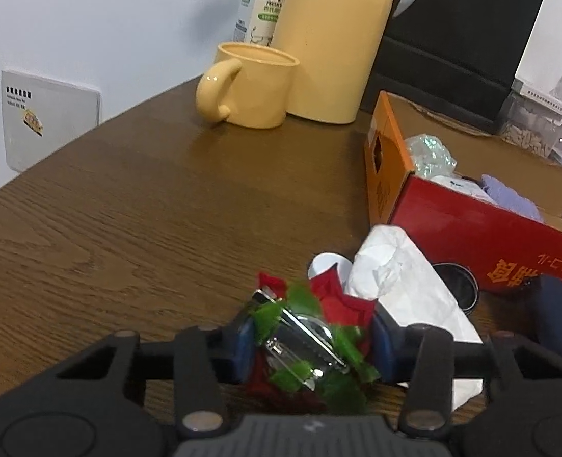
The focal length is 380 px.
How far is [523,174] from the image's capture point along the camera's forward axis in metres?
0.42

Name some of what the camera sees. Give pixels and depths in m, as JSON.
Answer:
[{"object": "mug", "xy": [250, 91], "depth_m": 0.384}, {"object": "red box", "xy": [523, 244], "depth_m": 0.226}, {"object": "red flower clip", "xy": [314, 336], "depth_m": 0.131}, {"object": "crumpled white cloth", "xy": [406, 285], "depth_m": 0.199}]

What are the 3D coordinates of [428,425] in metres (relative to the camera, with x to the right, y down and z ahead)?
(0.025, 0.035, 0.057)

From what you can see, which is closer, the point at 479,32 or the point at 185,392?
the point at 185,392

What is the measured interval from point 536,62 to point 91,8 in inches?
38.68

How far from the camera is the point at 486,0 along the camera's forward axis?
17.73 inches

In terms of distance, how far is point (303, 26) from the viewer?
0.41 metres

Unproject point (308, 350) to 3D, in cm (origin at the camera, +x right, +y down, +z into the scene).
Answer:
(0.9, 4.4, 13.1)

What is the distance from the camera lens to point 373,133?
1.246 ft

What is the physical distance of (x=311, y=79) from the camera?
43.9cm

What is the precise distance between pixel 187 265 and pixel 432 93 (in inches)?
19.89

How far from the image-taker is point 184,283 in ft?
0.68

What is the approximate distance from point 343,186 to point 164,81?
60.4cm

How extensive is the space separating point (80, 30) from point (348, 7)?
0.71 metres

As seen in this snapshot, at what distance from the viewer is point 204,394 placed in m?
0.07

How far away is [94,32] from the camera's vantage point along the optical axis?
744mm

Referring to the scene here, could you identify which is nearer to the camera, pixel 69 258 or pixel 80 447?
pixel 80 447

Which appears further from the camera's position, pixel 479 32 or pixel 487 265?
pixel 479 32
